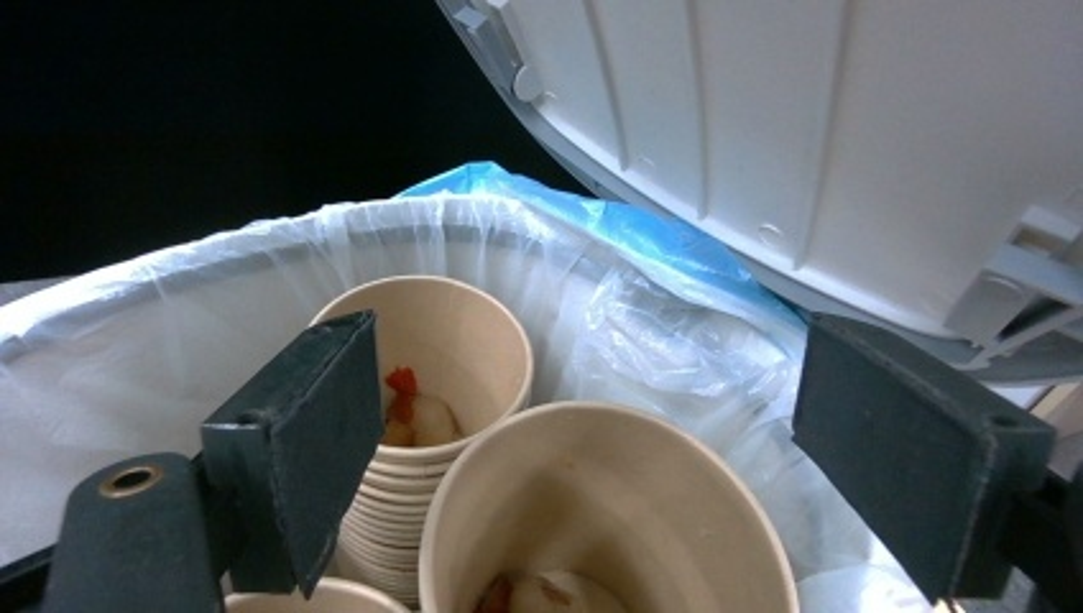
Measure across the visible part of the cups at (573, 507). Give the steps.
Real size ≈ 6.9 cm
Opposite edges: (430, 507), (759, 507)
Size in pixels = 759 - 430 = 329 px
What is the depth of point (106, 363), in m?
0.16
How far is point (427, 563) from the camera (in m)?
0.10
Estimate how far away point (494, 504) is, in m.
0.14
